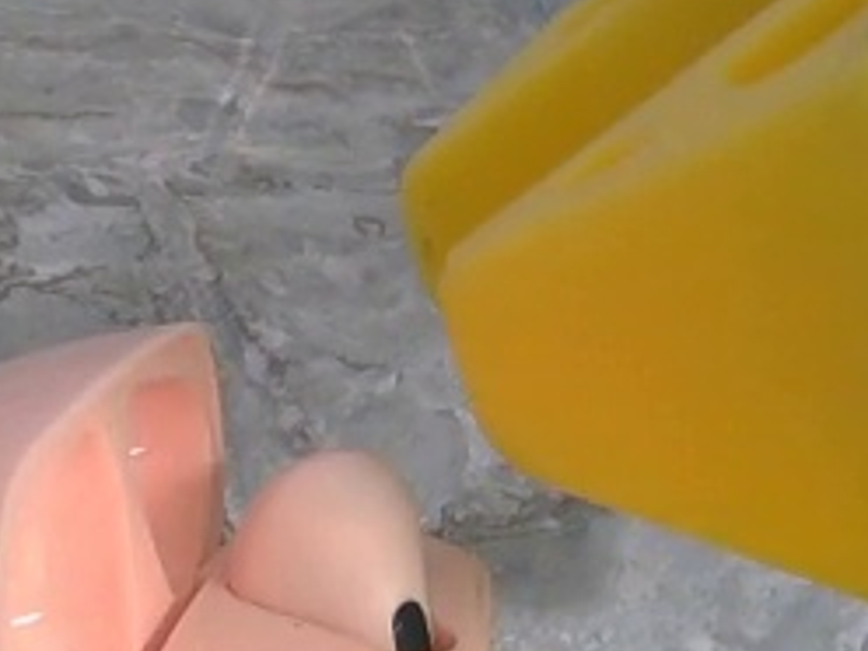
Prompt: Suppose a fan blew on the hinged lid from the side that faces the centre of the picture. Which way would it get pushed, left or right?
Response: Left.

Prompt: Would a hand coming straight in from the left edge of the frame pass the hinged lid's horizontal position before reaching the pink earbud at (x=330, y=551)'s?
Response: Yes.

